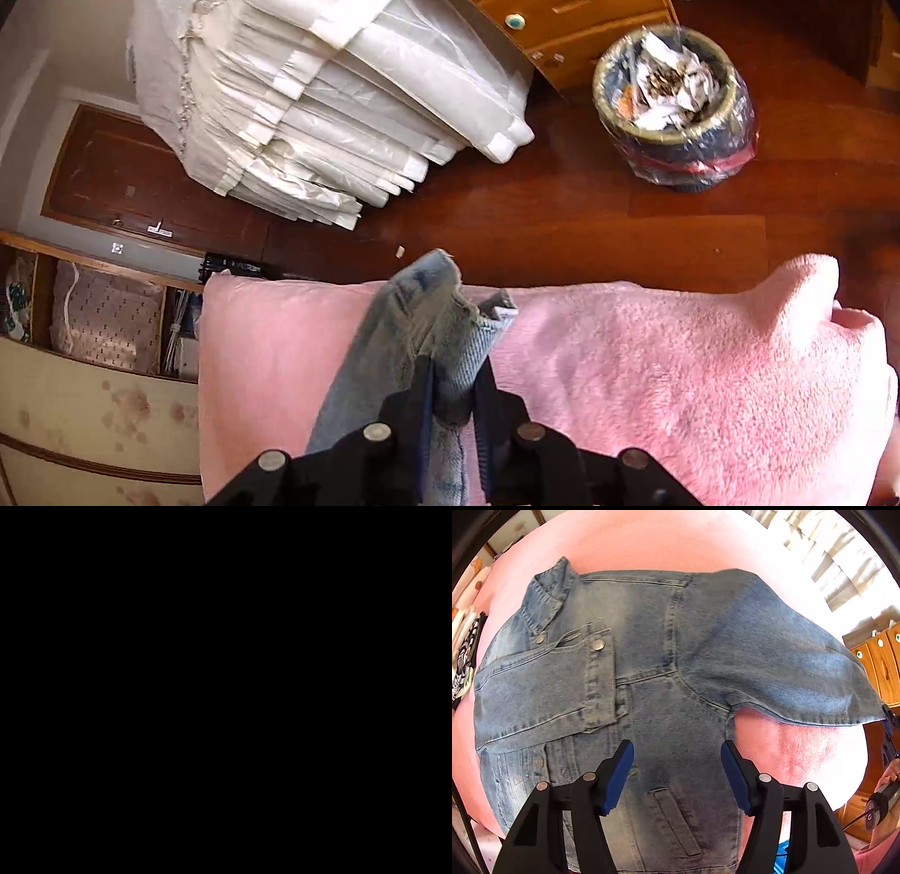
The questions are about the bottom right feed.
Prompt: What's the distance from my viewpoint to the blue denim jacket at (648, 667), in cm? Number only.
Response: 21.4

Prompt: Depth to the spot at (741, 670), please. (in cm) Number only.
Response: 20.5

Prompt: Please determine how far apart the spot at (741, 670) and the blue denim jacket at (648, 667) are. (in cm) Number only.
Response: 11.8

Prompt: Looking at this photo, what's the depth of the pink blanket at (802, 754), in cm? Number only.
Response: 20.0

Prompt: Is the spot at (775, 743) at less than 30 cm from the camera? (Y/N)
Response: Y.

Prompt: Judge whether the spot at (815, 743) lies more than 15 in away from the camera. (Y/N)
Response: N.

